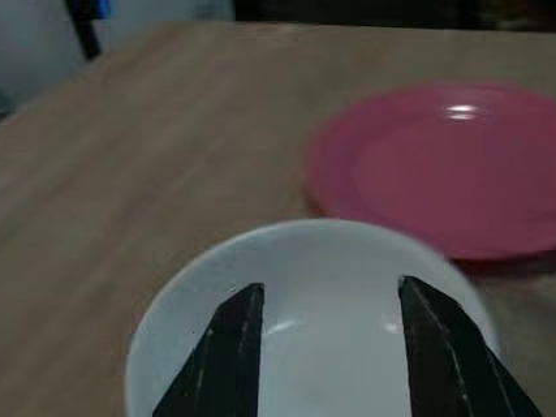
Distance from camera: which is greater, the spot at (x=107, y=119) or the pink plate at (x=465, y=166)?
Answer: the spot at (x=107, y=119)
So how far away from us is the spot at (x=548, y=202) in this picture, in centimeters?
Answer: 30.6 cm
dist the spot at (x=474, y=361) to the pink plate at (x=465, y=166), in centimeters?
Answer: 29.8 cm
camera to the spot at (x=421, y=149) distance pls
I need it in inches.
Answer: 14.9 in
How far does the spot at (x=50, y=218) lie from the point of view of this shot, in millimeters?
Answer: 387 mm
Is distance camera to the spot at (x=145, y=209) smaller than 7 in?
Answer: no
